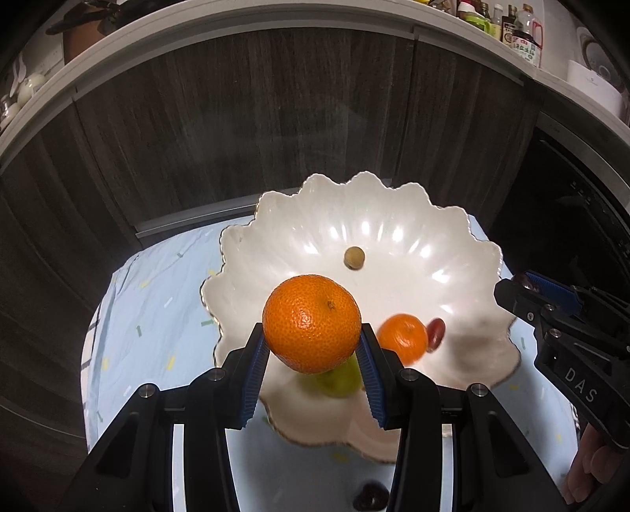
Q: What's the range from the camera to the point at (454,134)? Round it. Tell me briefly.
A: Along the camera's viewing axis, the point at (454,134) is 0.40 m out.
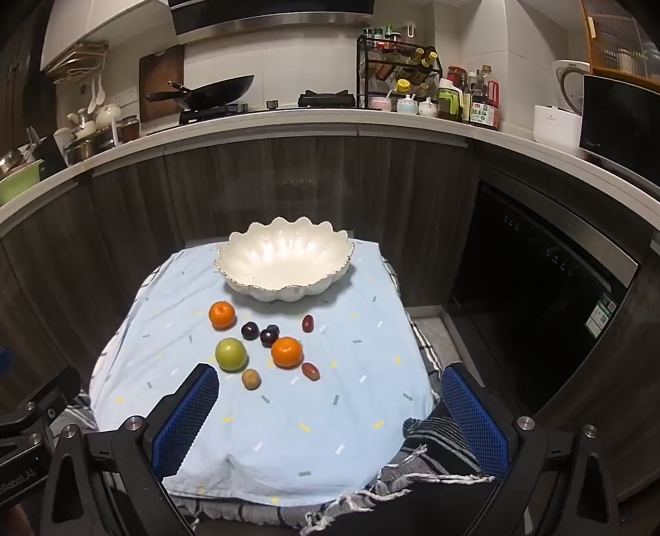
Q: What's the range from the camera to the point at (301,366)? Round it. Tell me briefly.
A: Along the camera's viewing axis, the point at (301,366) is 0.37 m out.
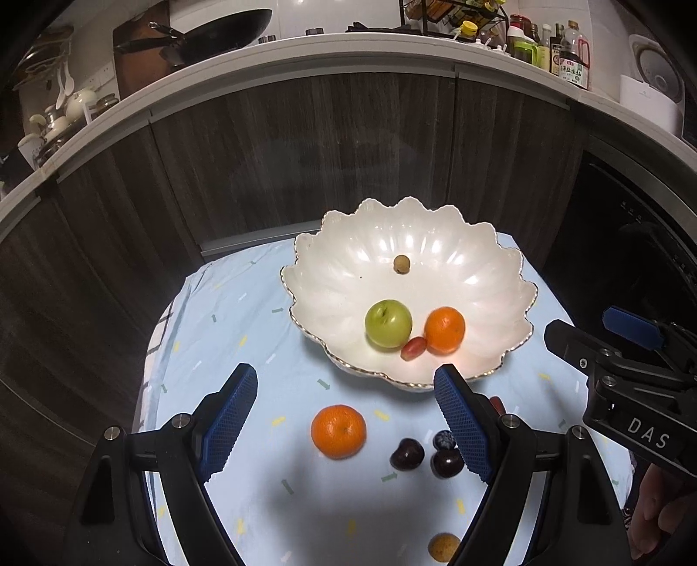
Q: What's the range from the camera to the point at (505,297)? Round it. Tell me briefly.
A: Along the camera's viewing axis, the point at (505,297) is 0.28 m out.
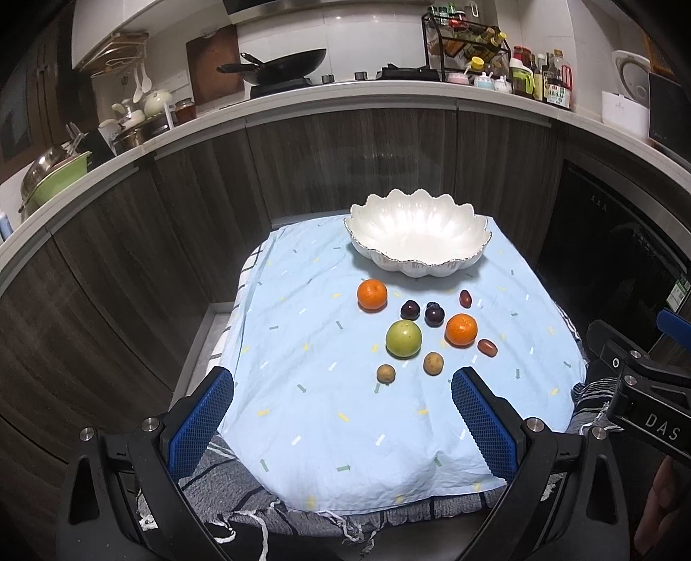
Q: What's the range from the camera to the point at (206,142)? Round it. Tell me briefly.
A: Along the camera's viewing axis, the point at (206,142) is 0.61 m out.
